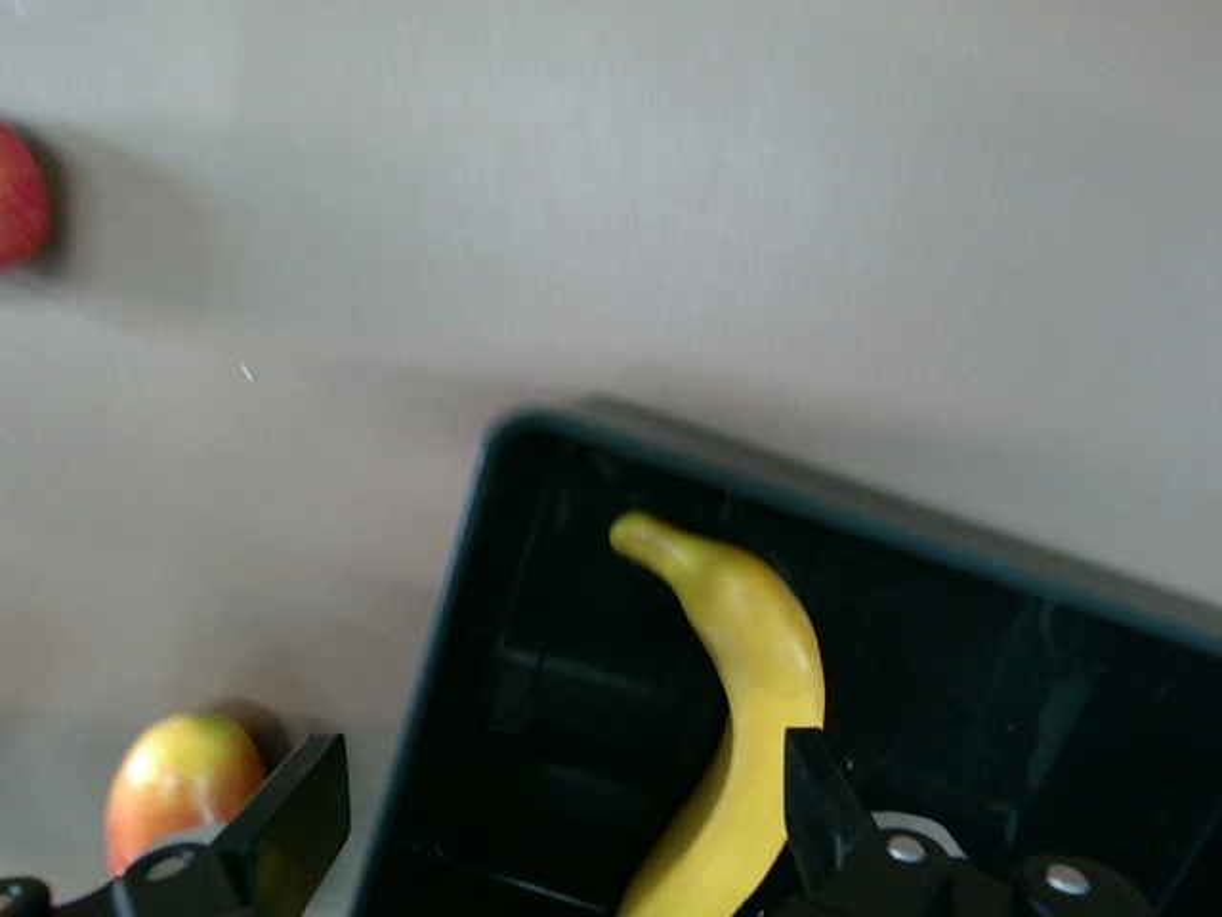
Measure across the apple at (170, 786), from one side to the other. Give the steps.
Physical span ≈ 4.1 cm
Edges: (144, 733), (192, 828)
Span in the image = √((192 - 144)² + (828 - 733)²) = 106 px
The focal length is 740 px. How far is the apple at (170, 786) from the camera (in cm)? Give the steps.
Distance = focal length × physical span / span in the image = 740 × 4.1 / 106 = 28.6 cm
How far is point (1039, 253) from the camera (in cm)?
25.0
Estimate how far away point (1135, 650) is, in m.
0.28
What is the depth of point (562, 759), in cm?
31.1
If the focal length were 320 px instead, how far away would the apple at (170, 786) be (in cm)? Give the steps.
Distance = focal length × physical span / span in the image = 320 × 4.1 / 106 = 12.4 cm
